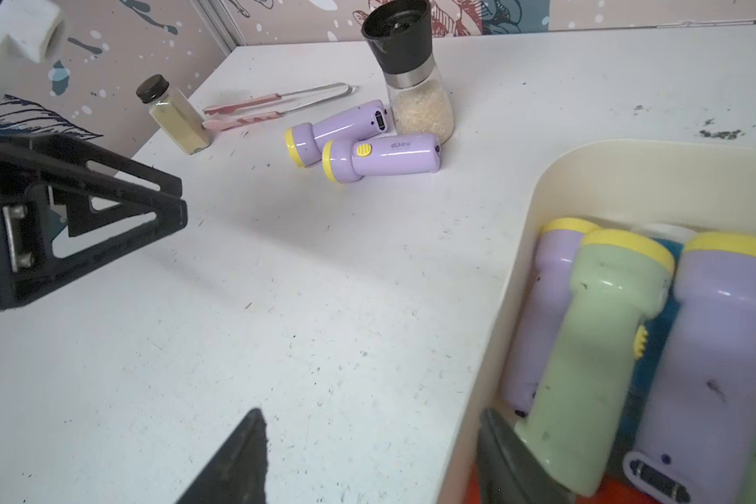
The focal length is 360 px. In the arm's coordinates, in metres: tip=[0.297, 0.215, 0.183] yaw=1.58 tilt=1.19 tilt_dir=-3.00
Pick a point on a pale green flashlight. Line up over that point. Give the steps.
Pale green flashlight: pixel (584, 357)
Going straight down, the gripper lands at: (437, 477)
Error right in the picture ~ 0.076 m
Error up in the picture ~ 0.045 m
Picture right, in the arm's axes = (cos(yaw), sin(yaw)) = (cos(1.58), sin(1.58)) = (-0.009, 1.000)
Picture up, in the arm's axes = (-sin(yaw), cos(yaw)) = (-1.000, -0.009)
Move = error right * picture right + error up * picture up = 0.076 * (-0.009, 1.000) + 0.045 * (-1.000, -0.009) = (-0.046, 0.076) m
New position = tip + move = (0.297, 0.215) + (-0.046, 0.076) = (0.251, 0.291) m
Length of the move = sqrt((-0.046)**2 + 0.076**2) = 0.089 m
Lined up already (within 0.02 m)? 0.089 >= 0.02, so no
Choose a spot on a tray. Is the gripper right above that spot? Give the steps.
Tray: pixel (639, 162)
Going straight down, the gripper lands at: (437, 477)
Error right in the picture ~ 0.147 m
Error up in the picture ~ 0.156 m
Picture right, in the arm's axes = (cos(yaw), sin(yaw)) = (cos(1.58), sin(1.58)) = (-0.009, 1.000)
Picture up, in the arm's axes = (-sin(yaw), cos(yaw)) = (-1.000, -0.009)
Move = error right * picture right + error up * picture up = 0.147 * (-0.009, 1.000) + 0.156 * (-1.000, -0.009) = (-0.157, 0.146) m
New position = tip + move = (0.297, 0.215) + (-0.157, 0.146) = (0.140, 0.361) m
Length of the move = sqrt((-0.157)**2 + 0.146**2) = 0.214 m
Lined up (within 0.02 m)? 0.214 >= 0.02, so no
